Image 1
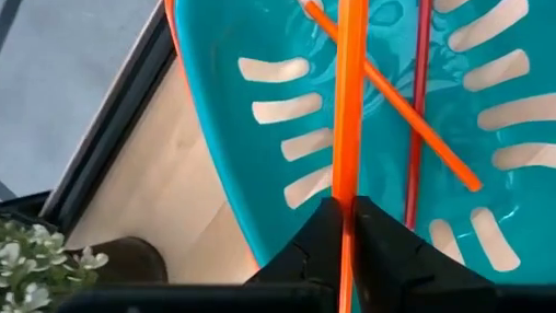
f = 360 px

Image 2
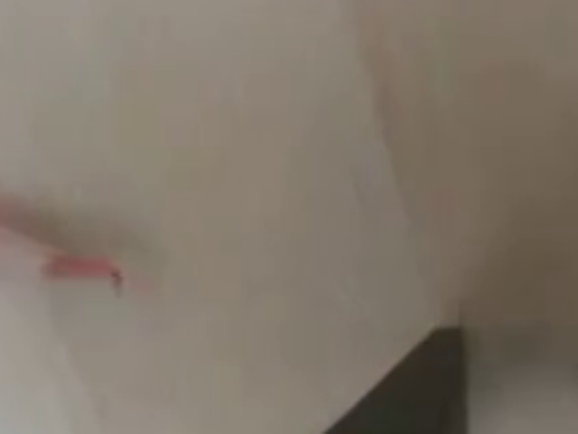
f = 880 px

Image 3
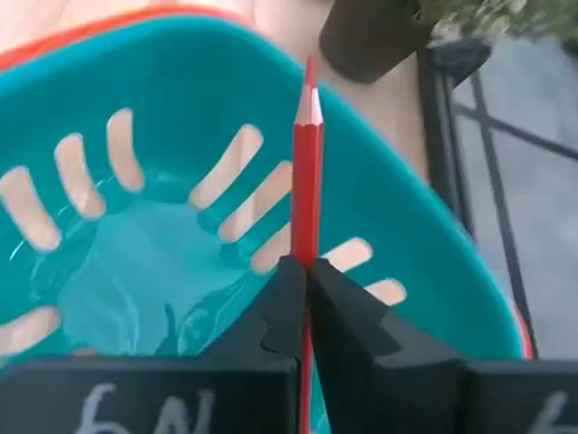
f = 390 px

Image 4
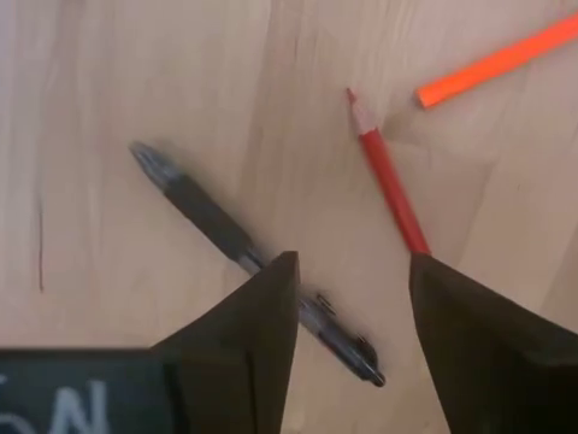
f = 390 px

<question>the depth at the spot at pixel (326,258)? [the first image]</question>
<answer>68 mm, roughly.</answer>
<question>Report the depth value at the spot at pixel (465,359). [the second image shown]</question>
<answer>About 96 mm.</answer>
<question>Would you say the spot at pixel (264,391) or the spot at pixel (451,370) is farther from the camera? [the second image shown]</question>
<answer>My answer is the spot at pixel (264,391).</answer>
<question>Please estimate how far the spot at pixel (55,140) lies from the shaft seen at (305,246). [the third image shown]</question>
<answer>That's roughly 121 mm.</answer>
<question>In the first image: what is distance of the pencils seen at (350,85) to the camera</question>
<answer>94 mm or so.</answer>
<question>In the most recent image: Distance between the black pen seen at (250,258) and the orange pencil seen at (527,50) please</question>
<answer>123 mm or so.</answer>
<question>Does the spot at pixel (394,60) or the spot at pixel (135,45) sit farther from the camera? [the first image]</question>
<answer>the spot at pixel (135,45)</answer>
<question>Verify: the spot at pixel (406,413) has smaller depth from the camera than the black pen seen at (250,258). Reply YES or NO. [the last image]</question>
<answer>NO</answer>
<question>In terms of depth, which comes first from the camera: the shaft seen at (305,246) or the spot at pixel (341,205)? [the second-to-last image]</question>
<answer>Looks like the shaft seen at (305,246).</answer>
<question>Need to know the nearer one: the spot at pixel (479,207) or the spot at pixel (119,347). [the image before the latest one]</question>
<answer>The spot at pixel (119,347).</answer>
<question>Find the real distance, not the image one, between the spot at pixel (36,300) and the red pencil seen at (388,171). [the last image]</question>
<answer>The distance is about 141 mm.</answer>
